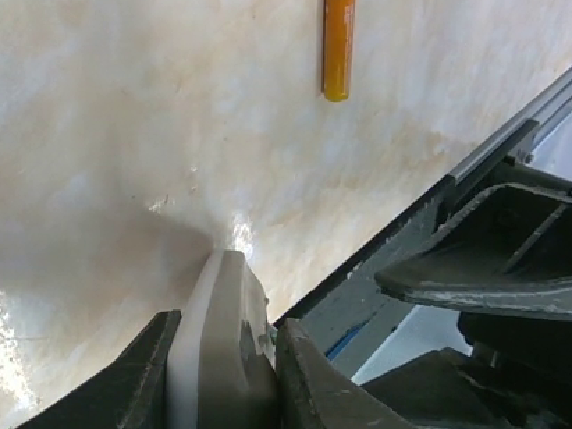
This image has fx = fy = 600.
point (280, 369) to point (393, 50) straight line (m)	0.206
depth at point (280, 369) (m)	0.115
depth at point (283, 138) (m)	0.236
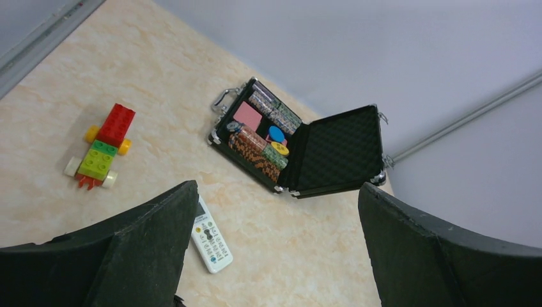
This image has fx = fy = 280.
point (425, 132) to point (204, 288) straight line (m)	1.040
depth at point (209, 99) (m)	0.671
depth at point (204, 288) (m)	0.428
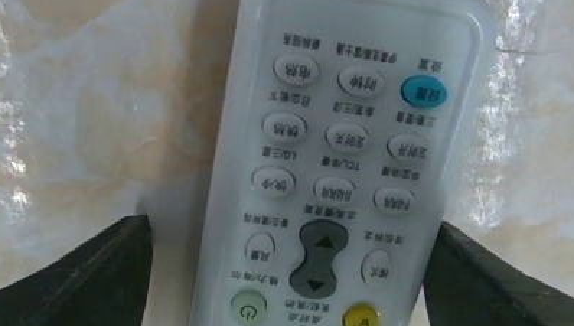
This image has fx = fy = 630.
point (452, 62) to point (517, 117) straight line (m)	0.037
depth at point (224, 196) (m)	0.126
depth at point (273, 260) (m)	0.130
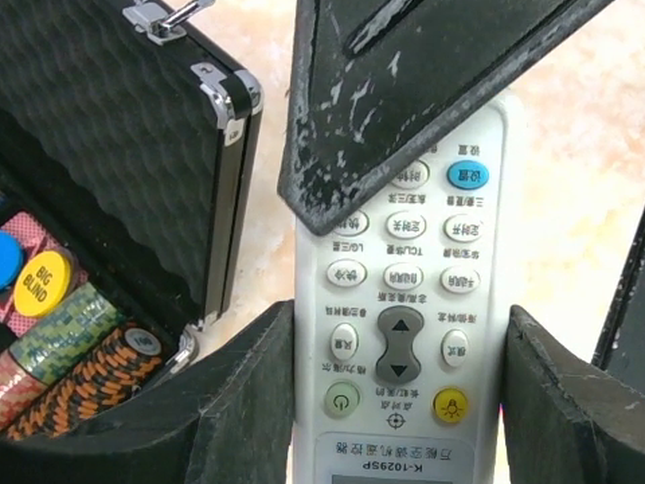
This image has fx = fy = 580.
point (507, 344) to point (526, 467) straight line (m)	0.028
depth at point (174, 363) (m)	0.415
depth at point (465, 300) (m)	0.124
